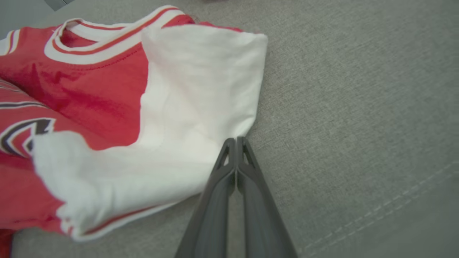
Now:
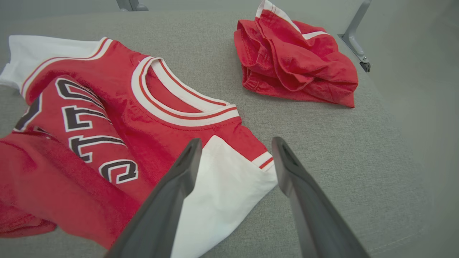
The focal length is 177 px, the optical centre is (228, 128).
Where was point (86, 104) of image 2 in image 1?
out of view
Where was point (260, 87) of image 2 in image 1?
out of view
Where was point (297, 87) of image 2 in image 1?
out of view
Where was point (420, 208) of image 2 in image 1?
out of view
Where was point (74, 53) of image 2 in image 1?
out of view
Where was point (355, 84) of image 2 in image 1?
out of view
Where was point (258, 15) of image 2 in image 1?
out of view
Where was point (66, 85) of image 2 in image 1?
out of view
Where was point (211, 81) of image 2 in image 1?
[147, 5]
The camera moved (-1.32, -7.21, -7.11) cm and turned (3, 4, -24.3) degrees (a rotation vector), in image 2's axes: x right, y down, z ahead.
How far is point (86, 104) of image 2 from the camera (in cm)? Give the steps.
Same point in image 1: out of view, so can't triangulate
Depth ≈ 16.3 cm
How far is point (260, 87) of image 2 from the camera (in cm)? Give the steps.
Same point in image 1: out of view, so can't triangulate
Depth ≈ 22.2 cm
